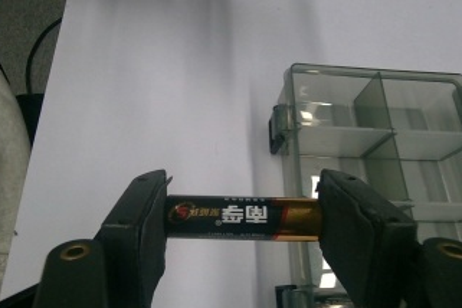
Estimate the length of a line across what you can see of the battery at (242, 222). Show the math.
Real size ≈ 1.2 cm
Endpoints: (242, 239), (243, 198)
Apparent size = √((243 - 242)² + (239 - 198)²) = 41 px
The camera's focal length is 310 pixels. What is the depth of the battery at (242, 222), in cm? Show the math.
Depth = focal length × real size / apparent size = 310 × 1.2 / 41 = 9.1 cm
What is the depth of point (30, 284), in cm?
19.1
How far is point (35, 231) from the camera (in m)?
0.202
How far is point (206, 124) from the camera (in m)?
0.240
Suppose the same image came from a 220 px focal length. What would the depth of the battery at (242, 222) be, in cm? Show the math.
Depth = focal length × real size / apparent size = 220 × 1.2 / 41 = 6.4 cm
